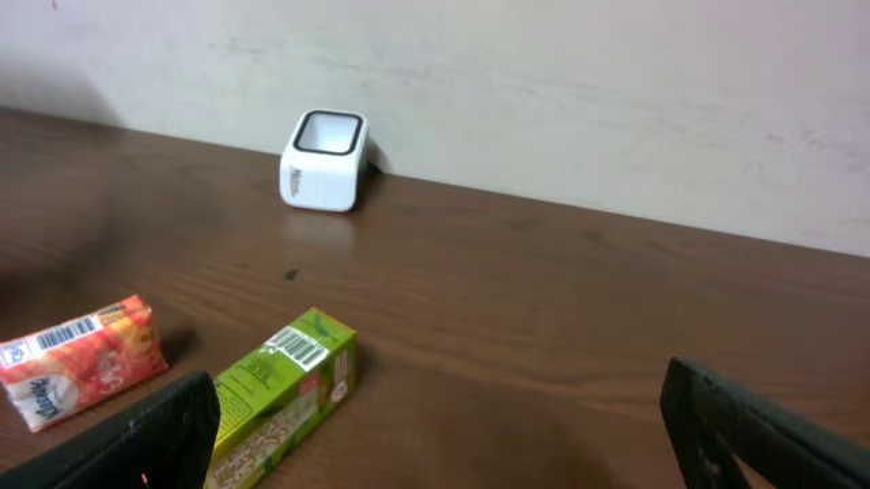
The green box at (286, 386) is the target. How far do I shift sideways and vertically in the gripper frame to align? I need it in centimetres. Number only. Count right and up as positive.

[-7.3, -8.7]

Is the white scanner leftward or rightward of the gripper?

left

